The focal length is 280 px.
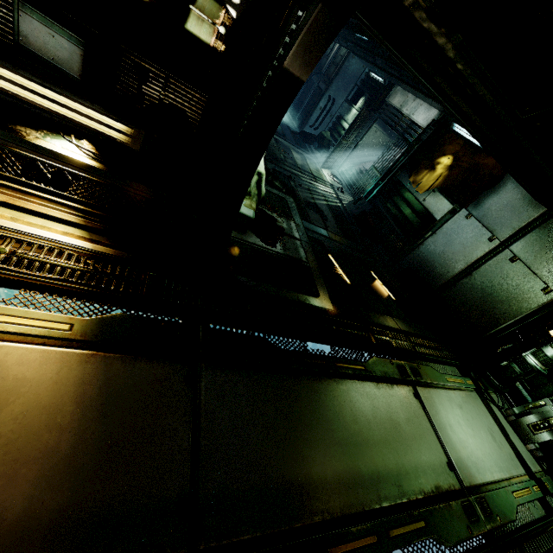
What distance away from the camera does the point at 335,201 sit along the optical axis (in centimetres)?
1101

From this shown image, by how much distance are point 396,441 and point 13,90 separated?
6.05 meters

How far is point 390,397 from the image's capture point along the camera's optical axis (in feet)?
13.1

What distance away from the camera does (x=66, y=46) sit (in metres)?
3.01

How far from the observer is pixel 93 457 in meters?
1.90

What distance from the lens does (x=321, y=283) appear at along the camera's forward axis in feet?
16.5

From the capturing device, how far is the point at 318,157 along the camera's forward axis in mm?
14398

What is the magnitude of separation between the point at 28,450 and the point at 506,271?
29.6ft

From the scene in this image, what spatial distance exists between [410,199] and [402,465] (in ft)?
29.5

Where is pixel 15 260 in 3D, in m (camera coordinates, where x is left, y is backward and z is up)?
(2.30, -2.44, 0.14)

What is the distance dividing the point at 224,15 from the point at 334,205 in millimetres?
7568

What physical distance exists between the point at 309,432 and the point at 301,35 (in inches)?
149

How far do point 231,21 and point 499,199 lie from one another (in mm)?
7703

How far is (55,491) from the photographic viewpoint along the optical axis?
1712mm

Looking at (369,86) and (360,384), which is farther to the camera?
(369,86)

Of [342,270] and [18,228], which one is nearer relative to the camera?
[18,228]

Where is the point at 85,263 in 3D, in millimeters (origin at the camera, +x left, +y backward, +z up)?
(1921, -2775, 126)

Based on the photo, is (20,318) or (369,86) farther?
(369,86)

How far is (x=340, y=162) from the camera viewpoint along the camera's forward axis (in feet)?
45.9

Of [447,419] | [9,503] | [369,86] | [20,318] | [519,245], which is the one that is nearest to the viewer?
[9,503]

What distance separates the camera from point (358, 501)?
2.72m

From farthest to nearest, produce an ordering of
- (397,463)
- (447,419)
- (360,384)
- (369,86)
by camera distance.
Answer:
(369,86) > (447,419) > (360,384) > (397,463)

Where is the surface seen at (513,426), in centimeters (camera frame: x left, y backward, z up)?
(-467, -544, -295)
